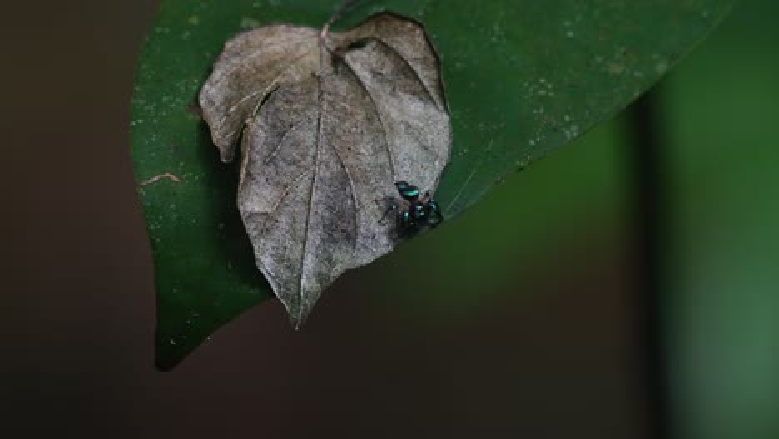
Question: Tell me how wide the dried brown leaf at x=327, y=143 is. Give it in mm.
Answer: 30mm.

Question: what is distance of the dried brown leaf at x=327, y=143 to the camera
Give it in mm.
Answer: 168mm.

